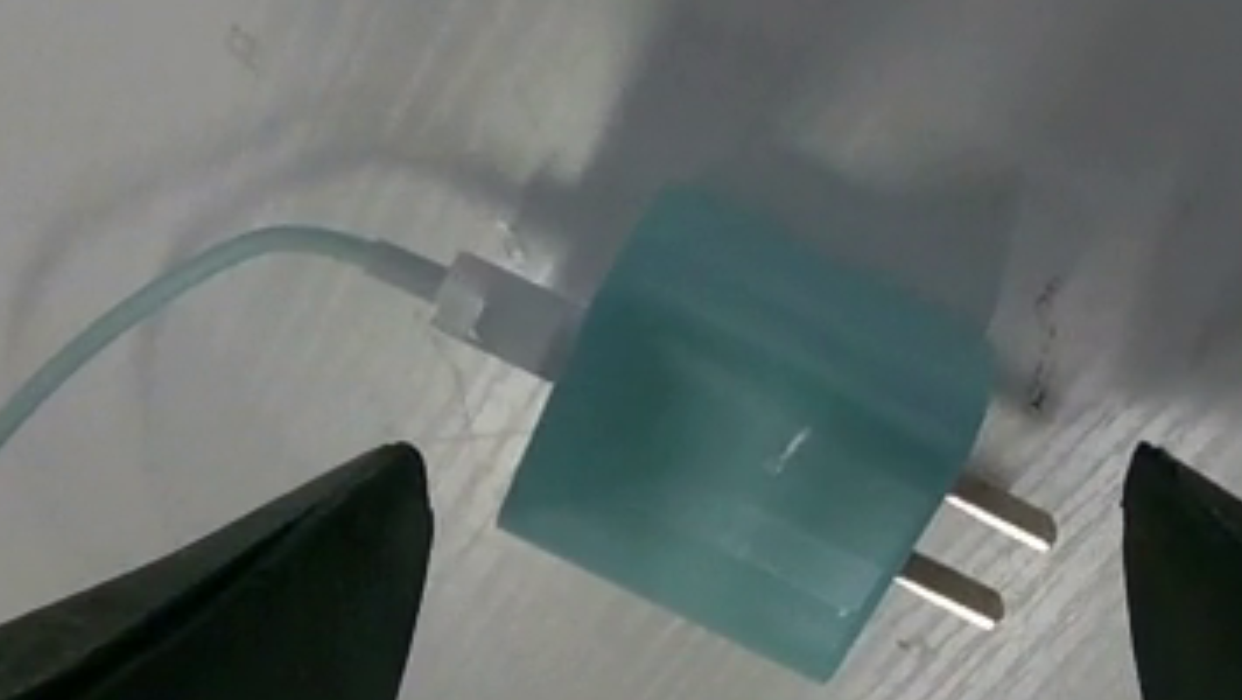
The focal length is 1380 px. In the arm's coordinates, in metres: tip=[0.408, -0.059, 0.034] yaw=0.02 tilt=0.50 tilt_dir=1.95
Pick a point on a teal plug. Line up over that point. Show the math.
Teal plug: pixel (757, 432)
Spot straight below the gripper: (769, 489)
Gap right in the image ~ -0.001 m
Gap up in the image ~ 0.009 m
Image right, in the arm's axes = (cos(yaw), sin(yaw)) = (cos(0.02), sin(0.02)) = (1.000, 0.020)
Image up, in the arm's axes = (-sin(yaw), cos(yaw)) = (-0.020, 1.000)
Move = gap right * image right + gap up * image up = -0.001 * (1.000, 0.020) + 0.009 * (-0.020, 1.000) = (-0.001, 0.009) m
New position = tip + move = (0.408, -0.059) + (-0.001, 0.009) = (0.407, -0.050) m
Distance to move = sqrt((-0.001)**2 + 0.009**2) = 0.009 m
Lined up before the move (within 0.02 m)? 0.009 < 0.02, so yes
